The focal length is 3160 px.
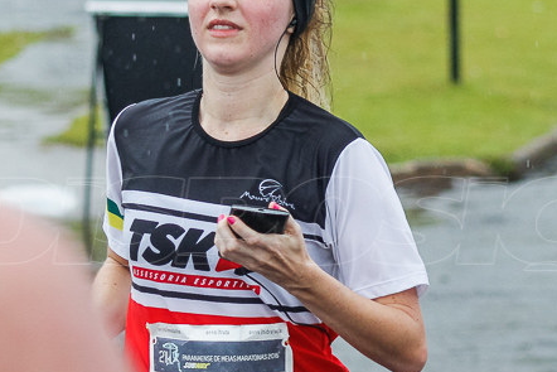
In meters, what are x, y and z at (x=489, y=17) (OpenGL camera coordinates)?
(2.11, 1.69, -31.57)

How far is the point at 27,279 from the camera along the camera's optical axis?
214 cm

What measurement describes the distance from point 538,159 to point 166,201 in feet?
48.8

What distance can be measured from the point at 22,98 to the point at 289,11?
18.3 m

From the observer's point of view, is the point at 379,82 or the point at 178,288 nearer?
the point at 178,288

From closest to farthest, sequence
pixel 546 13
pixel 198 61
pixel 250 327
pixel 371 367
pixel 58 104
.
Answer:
pixel 250 327 < pixel 198 61 < pixel 371 367 < pixel 58 104 < pixel 546 13

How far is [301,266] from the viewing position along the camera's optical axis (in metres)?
5.33

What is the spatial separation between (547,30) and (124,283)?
23623mm

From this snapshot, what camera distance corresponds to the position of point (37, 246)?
7.45 ft

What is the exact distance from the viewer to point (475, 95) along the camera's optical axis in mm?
23386

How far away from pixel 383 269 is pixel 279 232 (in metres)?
0.43

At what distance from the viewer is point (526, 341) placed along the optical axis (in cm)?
1400

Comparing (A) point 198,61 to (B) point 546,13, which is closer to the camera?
(A) point 198,61

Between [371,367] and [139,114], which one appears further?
[371,367]

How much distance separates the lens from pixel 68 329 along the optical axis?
215 cm

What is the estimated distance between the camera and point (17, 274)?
2133 millimetres

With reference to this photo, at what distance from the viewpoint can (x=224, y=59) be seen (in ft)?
18.6

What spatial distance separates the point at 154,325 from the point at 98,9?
6.20 m

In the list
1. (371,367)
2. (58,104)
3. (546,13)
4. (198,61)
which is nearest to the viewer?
(198,61)

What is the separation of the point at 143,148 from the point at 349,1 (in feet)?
86.1

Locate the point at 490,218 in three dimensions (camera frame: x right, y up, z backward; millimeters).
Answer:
(1201, -185, -17876)

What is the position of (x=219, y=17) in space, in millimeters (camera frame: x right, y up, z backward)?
(-105, 303, -5670)

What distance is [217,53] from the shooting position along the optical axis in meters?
5.65
